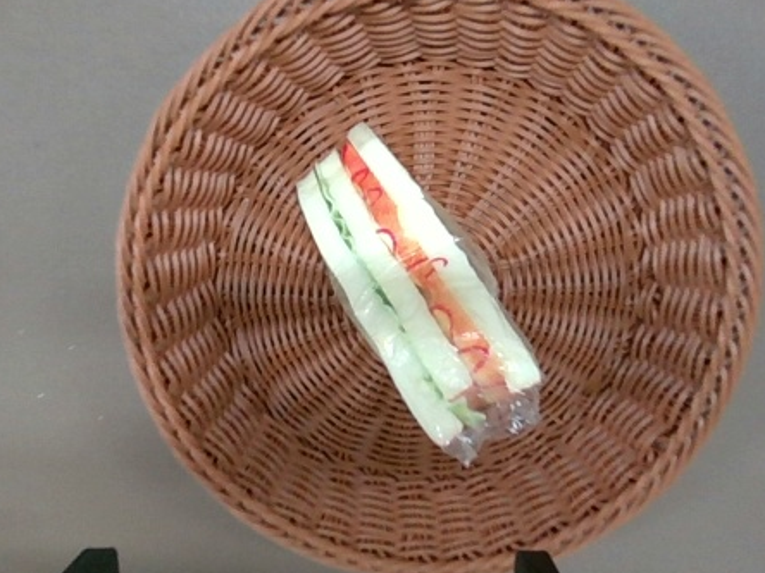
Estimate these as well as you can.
<question>If the photo were rotated 360 degrees, which side would the basket near (212,357) end up on, left or right?
A) right
B) left</question>
<answer>B</answer>
<question>To get the basket near (212,357) out of the picture by the shortest sideways route, do I slide it right or left?
A) left
B) right</question>
<answer>A</answer>
